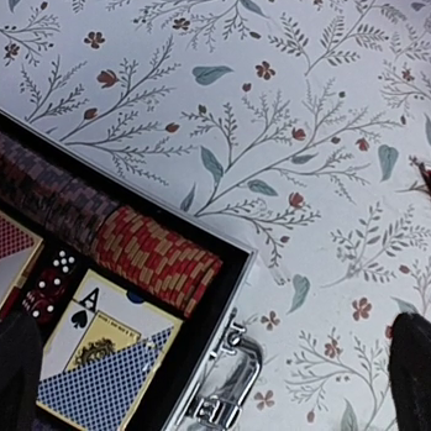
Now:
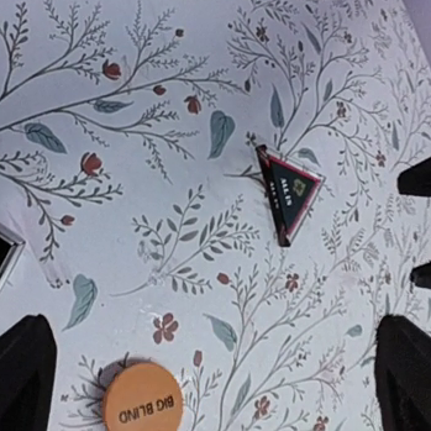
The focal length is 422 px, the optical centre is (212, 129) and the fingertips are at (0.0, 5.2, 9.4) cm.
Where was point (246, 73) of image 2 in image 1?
[400, 110]
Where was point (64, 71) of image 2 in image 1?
[267, 142]
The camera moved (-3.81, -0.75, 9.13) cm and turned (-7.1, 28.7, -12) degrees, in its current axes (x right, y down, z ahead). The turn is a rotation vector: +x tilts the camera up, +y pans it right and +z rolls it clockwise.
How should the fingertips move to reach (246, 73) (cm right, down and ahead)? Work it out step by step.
Same point in image 1: (400, 110)
Lens distortion: too large to triangulate
Depth ~ 29.1 cm
Right of the camera = (x - centre x) * depth / focal length = (246 - 212) * 29.1 / 422 = 2.3 cm
Down from the camera = (y - centre y) * depth / focal length = (73 - 129) * 29.1 / 422 = -3.9 cm
Offset = (right, down, depth) - fingertips = (2.3, -3.9, 29.1) - (0.0, 5.2, 9.4) = (2.3, -9.1, 19.7) cm
Is that point where the fingertips would close? no
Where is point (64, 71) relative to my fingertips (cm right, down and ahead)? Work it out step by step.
Same point in image 1: (267, 142)
Lens distortion: too large to triangulate
Depth ~ 20.4 cm
Right of the camera ~ -7.5 cm
Down from the camera ~ -3.0 cm
Offset = (right, down, depth) - fingertips = (-7.5, -3.0, 20.4) - (0.0, 5.2, 9.4) = (-7.5, -8.2, 11.0) cm
Is that point where the fingertips would close? no
